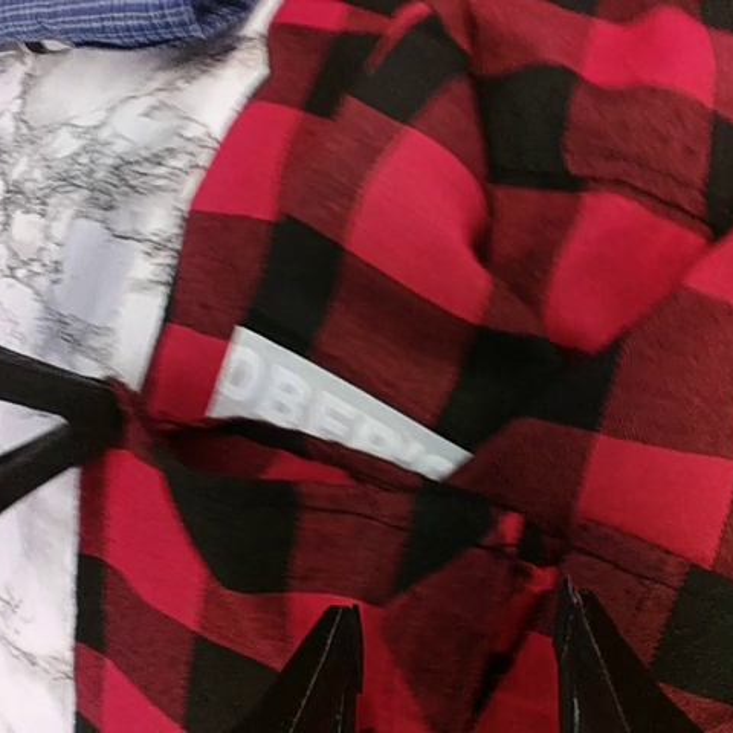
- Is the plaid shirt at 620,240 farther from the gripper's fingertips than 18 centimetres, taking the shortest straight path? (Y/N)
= N
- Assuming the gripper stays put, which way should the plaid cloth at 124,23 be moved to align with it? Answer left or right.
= right
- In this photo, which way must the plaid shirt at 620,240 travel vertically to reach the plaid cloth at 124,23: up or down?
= up
